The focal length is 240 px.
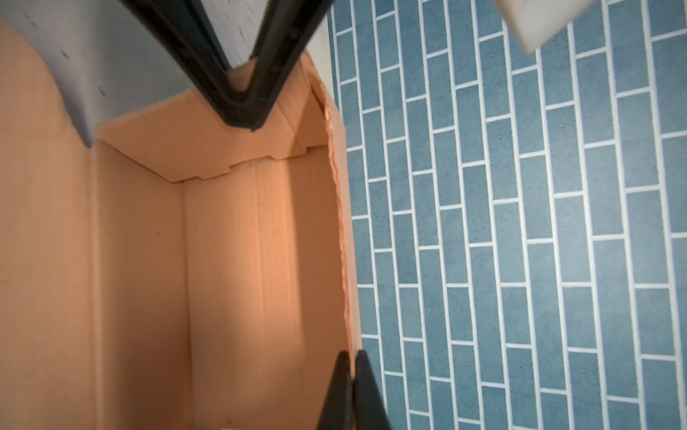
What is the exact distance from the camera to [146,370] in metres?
0.128

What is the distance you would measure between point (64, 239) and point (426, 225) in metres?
0.419

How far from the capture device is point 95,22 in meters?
0.133

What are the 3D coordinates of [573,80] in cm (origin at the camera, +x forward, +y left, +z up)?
(36.0, -33.2, 20.1)

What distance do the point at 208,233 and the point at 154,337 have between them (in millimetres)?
60

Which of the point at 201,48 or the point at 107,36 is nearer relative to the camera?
the point at 201,48

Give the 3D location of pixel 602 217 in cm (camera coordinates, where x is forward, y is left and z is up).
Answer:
(35.1, -36.6, 1.1)

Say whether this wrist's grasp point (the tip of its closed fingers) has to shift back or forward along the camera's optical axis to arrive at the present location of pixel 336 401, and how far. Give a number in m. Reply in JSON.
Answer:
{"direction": "back", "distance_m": 0.025}

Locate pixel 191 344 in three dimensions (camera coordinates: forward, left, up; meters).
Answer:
(0.153, 0.101, -0.071)

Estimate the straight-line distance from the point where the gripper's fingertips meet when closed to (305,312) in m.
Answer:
0.051

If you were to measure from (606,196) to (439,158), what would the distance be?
0.236 meters

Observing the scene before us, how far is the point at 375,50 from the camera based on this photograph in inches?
18.13

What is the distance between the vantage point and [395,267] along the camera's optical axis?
45.2 cm

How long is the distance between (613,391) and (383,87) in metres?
0.577

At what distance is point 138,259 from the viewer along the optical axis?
13.0cm

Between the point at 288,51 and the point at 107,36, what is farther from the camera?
the point at 107,36

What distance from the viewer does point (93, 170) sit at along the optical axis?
11.7 cm

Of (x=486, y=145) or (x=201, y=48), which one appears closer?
(x=201, y=48)

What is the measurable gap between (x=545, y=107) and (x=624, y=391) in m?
0.406

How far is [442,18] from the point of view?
41.9 centimetres

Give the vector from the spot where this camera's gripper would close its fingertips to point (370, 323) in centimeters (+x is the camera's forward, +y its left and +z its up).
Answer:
(37.7, -4.1, -12.9)

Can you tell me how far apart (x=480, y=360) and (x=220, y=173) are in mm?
463

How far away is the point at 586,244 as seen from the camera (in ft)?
1.174

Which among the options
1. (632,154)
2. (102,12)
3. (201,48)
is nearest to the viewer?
(201,48)

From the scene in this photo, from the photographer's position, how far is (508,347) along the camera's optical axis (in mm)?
393

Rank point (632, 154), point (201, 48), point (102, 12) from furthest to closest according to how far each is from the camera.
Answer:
point (632, 154)
point (102, 12)
point (201, 48)

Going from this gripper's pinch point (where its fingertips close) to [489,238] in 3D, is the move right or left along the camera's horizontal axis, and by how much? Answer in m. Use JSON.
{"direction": "right", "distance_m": 0.232}
